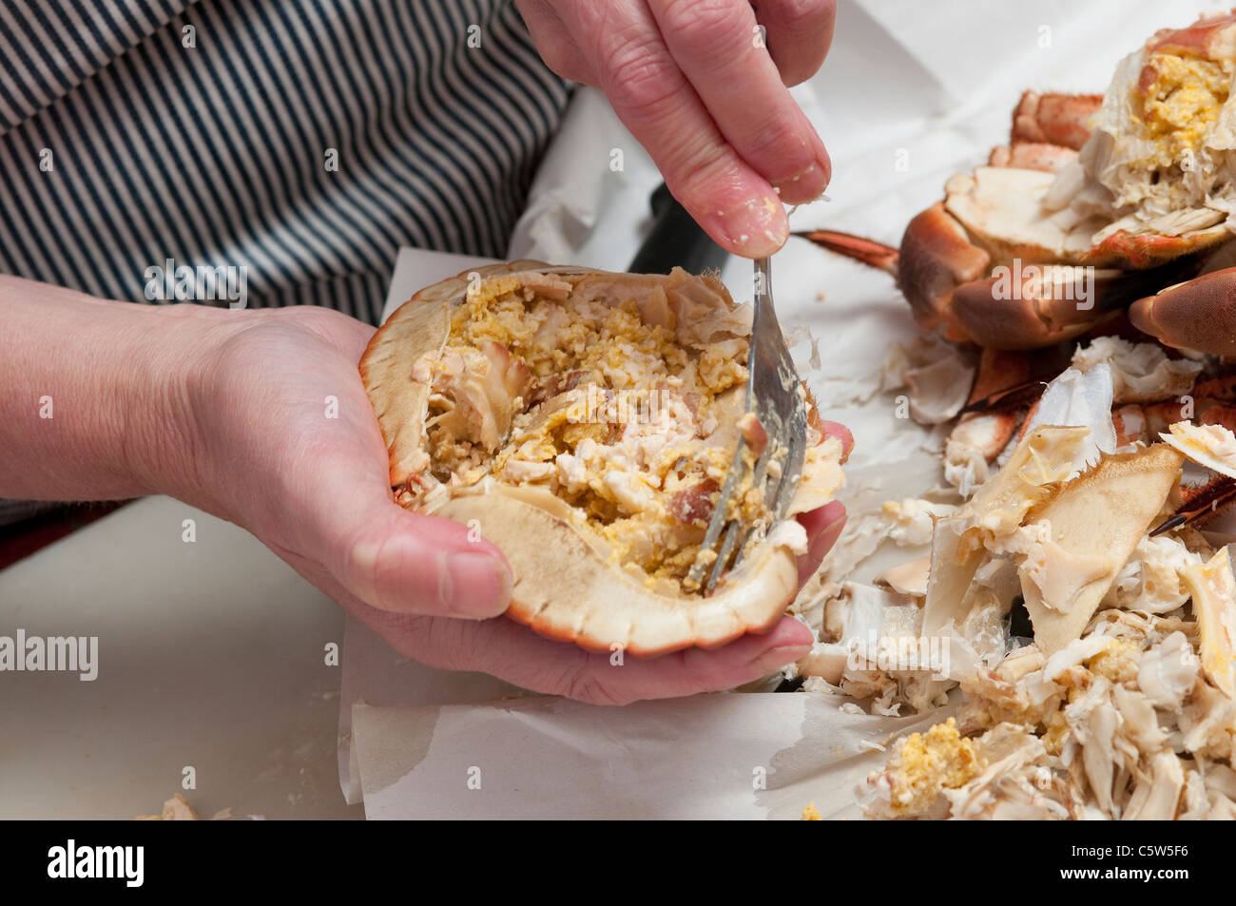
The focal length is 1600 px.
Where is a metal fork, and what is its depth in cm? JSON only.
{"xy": [782, 436], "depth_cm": 43.8}
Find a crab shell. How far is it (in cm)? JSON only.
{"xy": [556, 528], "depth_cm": 41.7}
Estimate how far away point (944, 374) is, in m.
0.56
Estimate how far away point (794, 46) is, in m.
0.48
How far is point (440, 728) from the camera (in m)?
0.45
